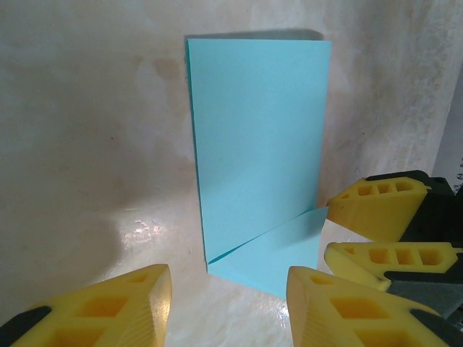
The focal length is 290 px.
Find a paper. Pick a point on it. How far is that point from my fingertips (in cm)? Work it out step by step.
Where the fingertips would meet: pixel (229, 279), depth ~ 9.4 cm
Paper: pixel (257, 90), depth ~ 13.0 cm
Ahead = object depth - fingertip depth = 13.0 - 9.4 = 3.6 cm
Right of the fingertips ~ 1.3 cm
Down from the fingertips ~ -7.3 cm
Straight-line distance = sqrt(ahead**2 + right**2 + down**2) = sqrt(3.6**2 + 1.3**2 + (-7.3)**2) = 8.2 cm
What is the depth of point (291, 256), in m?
0.20
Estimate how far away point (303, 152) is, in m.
0.17
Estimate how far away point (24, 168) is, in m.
0.07
